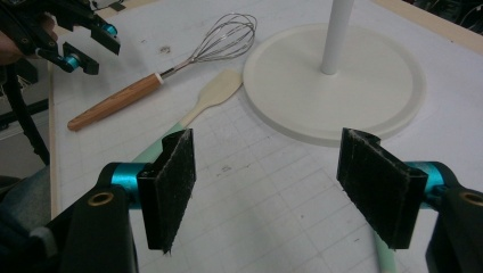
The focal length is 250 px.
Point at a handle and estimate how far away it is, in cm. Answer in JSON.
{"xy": [142, 88], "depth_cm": 30.2}
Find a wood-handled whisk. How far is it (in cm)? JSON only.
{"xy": [228, 40], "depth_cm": 37.7}
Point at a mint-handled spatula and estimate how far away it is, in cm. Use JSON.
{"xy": [222, 88], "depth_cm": 30.9}
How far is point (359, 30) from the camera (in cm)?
33.6
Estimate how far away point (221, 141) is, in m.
0.26
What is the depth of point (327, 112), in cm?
25.8
